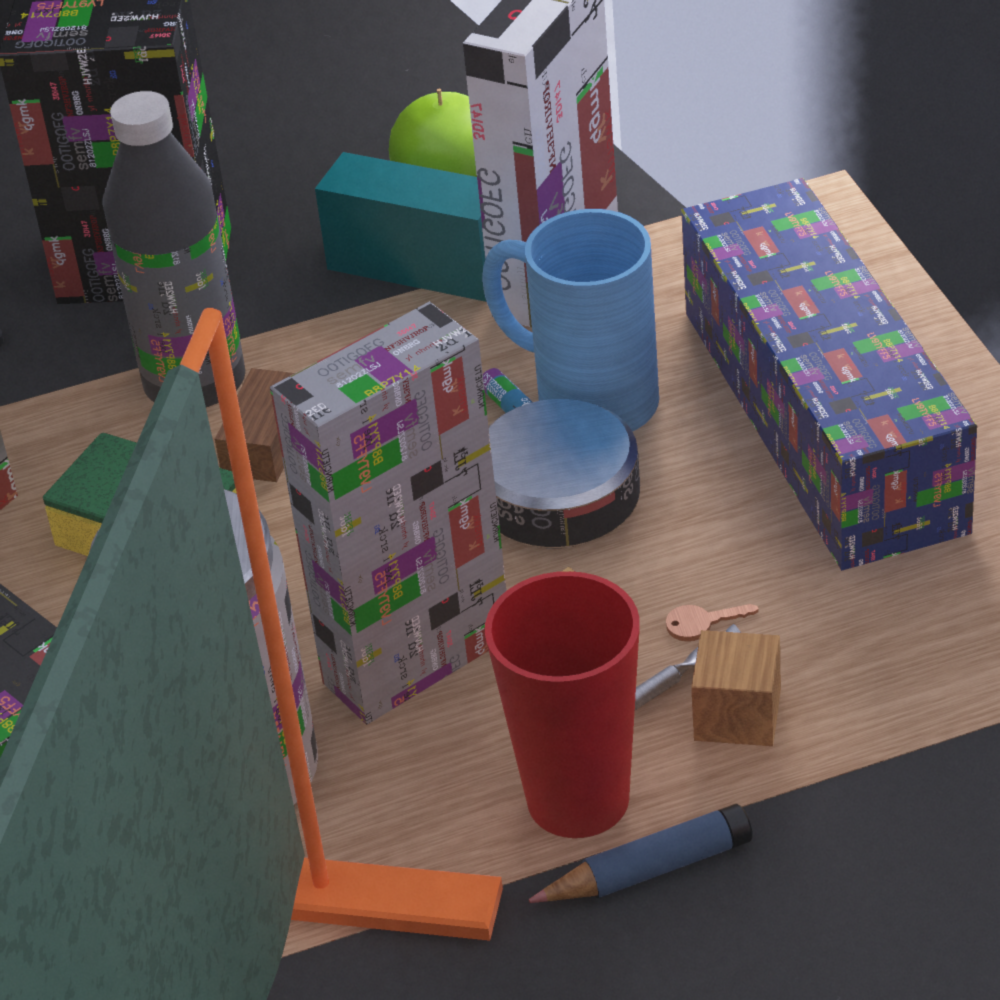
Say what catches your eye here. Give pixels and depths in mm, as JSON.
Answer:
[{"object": "box", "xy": [539, 122], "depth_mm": 1453}, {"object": "bottle", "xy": [165, 244], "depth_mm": 1438}]

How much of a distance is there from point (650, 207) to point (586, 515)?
0.293 m

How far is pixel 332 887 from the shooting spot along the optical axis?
123.9 centimetres

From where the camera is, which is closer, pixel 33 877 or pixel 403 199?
pixel 33 877

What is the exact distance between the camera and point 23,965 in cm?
85.8

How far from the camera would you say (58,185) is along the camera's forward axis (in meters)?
1.537

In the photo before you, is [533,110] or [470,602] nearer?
[470,602]

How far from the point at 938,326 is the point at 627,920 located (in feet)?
1.454

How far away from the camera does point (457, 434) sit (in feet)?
4.133

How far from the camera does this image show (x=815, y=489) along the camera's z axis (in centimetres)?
138.5

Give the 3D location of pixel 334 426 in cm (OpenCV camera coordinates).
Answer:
(-7.2, -3.2, 120.6)

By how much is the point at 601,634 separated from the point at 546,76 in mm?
349

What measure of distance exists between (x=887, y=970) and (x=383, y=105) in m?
0.731

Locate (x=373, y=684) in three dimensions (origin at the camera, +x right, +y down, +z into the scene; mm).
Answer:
(-60, 88, 1314)

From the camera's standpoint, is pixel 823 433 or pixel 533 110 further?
pixel 533 110

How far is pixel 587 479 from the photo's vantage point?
4.571 feet

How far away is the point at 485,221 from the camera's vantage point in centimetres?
150.6

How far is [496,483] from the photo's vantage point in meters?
1.397
